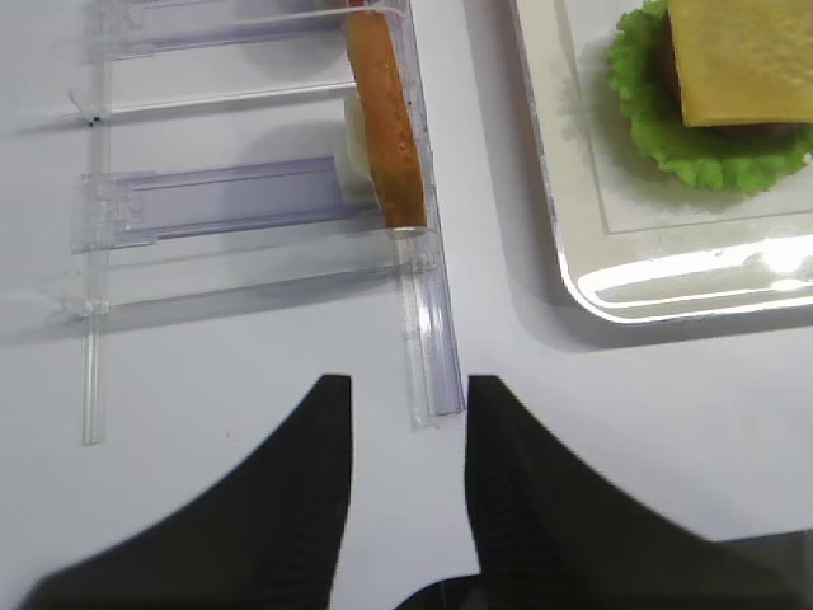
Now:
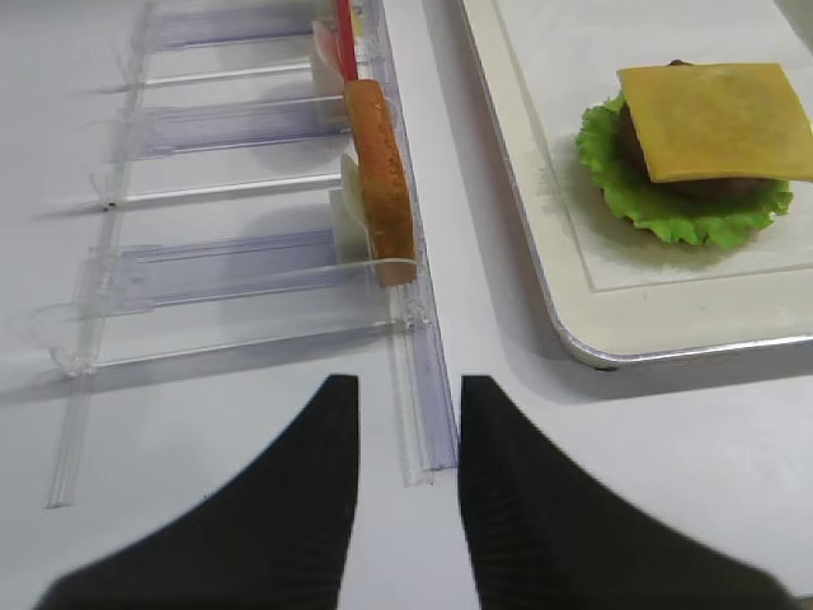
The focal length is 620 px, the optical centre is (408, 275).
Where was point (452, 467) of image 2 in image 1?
[457, 413]
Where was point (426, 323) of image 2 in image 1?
[434, 267]
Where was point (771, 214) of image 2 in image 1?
[806, 155]
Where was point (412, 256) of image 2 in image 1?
[422, 219]
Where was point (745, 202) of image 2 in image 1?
[780, 141]
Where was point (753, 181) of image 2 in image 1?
[795, 124]
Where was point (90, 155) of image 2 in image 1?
[65, 53]
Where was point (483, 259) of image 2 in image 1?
[495, 193]
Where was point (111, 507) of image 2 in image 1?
[141, 446]
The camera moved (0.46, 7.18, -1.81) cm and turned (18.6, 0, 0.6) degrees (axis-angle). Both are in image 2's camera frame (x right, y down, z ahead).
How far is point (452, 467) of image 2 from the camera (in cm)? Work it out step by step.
Same point in image 1: (457, 413)
Lens distortion: small
Corrected for the turn = (457, 413) rotated by (-18.6, 0, -0.6) degrees = (467, 649)
Shift in y = 649 − 467 = 182 px
Pixels from centre = 649 − 275 = 374 px
Depth = (focal length × move down − pixels from centre × move ahead) ÷ shift = (620 × 7.18 − 374 × (-1.81)) ÷ 182 = (4451.6 − (-676.94)) ÷ 182 = 5128.54 ÷ 182 = 28.2 cm
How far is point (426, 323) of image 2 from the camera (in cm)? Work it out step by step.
Same point in image 1: (434, 267)
Lens distortion: small
Corrected for the turn = (434, 267) rotated by (-18.6, 0, -0.6) degrees = (436, 474)
Shift in y = 474 − 323 = 151 px
Pixels from centre = 474 − 275 = 199 px
Depth = (focal length × move down − pixels from centre × move ahead) ÷ shift = (620 × 7.18 − 199 × (-1.81)) ÷ 151 = (4451.6 − (-360.19)) ÷ 151 = 4811.79 ÷ 151 = 31.9 cm
